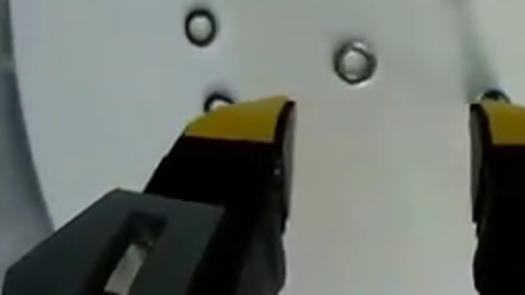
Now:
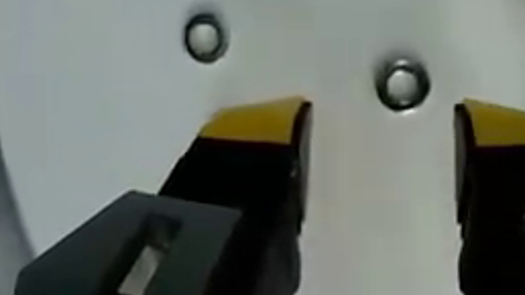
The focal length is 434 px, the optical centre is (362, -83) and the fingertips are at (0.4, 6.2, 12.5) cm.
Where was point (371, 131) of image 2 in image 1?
[333, 101]
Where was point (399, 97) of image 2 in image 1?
[351, 72]
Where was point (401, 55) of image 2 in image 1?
[356, 39]
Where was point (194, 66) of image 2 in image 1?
[192, 50]
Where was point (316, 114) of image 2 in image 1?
[298, 113]
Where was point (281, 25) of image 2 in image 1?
[263, 15]
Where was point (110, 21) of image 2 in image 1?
[123, 17]
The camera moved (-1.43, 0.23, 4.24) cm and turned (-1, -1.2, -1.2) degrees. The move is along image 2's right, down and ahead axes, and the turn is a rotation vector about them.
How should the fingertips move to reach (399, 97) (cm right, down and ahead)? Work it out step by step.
In image 1: (351, 72)
Lens distortion: large, but it has little effect on this depth
With the camera's turn undone = (351, 72) rotated by (1, 1.2, 1.2) degrees = (357, 63)
Shift in x = 357 − 399 = -42 px
Pixels from centre = 357 − 362 = -5 px
Depth = (focal length × move right − pixels from centre × move ahead) ÷ shift = (434 × (-1.43) − (-5) × 4.24) ÷ (-42) = (-620.62 − (-21.2)) ÷ (-42) = -599.42 ÷ (-42) = 14.3 cm
Right of the camera ≈ 1.3 cm
Down from the camera ≈ 6.3 cm
Offset = (right, down, depth) − fingertips = (1.3, 6.3, 14.3) − (0.4, 6.2, 12.5) = (0.9, 0.1, 1.8) cm
Would closing now pinch that exact spot? no
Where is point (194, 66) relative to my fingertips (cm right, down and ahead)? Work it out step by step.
In image 1: (192, 50)
Lens distortion: large, but it has little effect on this depth
With the camera's turn undone = (192, 50) rotated by (1, 1.2, 1.2) degrees = (201, 37)
Shift in y = 37 − 66 = -29 px
Pixels from centre = 37 − (-83) = 120 px
Depth = (focal length × move down − pixels from centre × move ahead) ÷ shift = (434 × 0.23 − 120 × 4.24) ÷ (-29) = (99.82 − 508.8) ÷ (-29) = -408.98 ÷ (-29) = 14.1 cm
Right of the camera ≈ -6.1 cm
Down from the camera ≈ 5.3 cm
Offset = (right, down, depth) − fingertips = (-6.1, 5.3, 14.1) − (0.4, 6.2, 12.5) = (-6.5, -0.9, 1.6) cm
Would closing now pinch that exact spot? no
